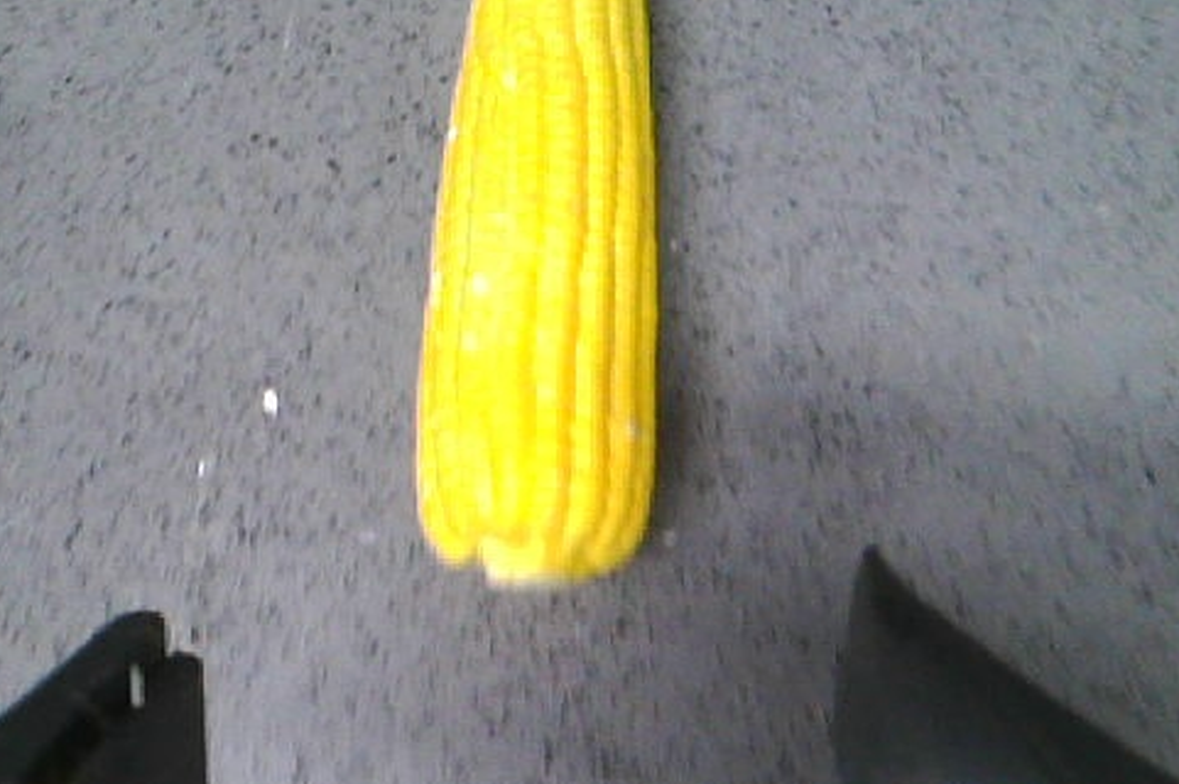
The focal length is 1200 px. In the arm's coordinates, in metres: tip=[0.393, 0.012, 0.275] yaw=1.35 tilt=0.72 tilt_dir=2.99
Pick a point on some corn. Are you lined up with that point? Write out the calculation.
Corn: pixel (538, 339)
Going straight down, the gripper lands at: (565, 758)
Offset right in the image ≈ -0.002 m
Offset up in the image ≈ 0.081 m
Image right, in the arm's axes = (cos(yaw), sin(yaw)) = (cos(1.35), sin(1.35)) = (0.219, 0.976)
Image up, in the arm's axes = (-sin(yaw), cos(yaw)) = (-0.976, 0.219)
Move = offset right × image right + offset up × image up = -0.002 × (0.219, 0.976) + 0.081 × (-0.976, 0.219) = (-0.079, 0.016) m
Target = tip + move = (0.393, 0.012) + (-0.079, 0.016) = (0.314, 0.028) m
Length of the move = √((-0.079)² + 0.016²) = 0.081 m
Lined up (within 0.02 m)? 0.081 ≥ 0.02, so no
